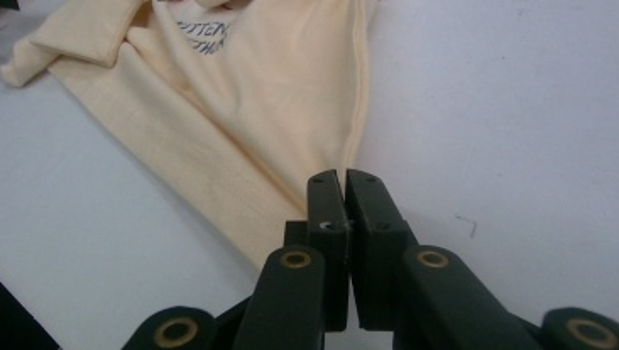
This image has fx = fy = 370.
Which of the fabric located at column 229, row 87 and the spot at pixel column 132, row 256 is the camera farther from?
Answer:
The fabric located at column 229, row 87
Is the spot at pixel column 83, row 75 at a shallower depth than the spot at pixel column 154, row 215? Reply YES or NO.
Answer:
NO
Please tell me whether the spot at pixel column 210, row 261 or the spot at pixel column 398, row 225 is farther from the camera.
Answer:
The spot at pixel column 210, row 261
If I'm looking through this camera, how far away is the spot at pixel column 545, row 230?
Answer:
~4.1 inches
Tell me the distance between the fabric located at column 229, row 87 and the spot at pixel column 210, row 261.
Answer:
~3.4 inches
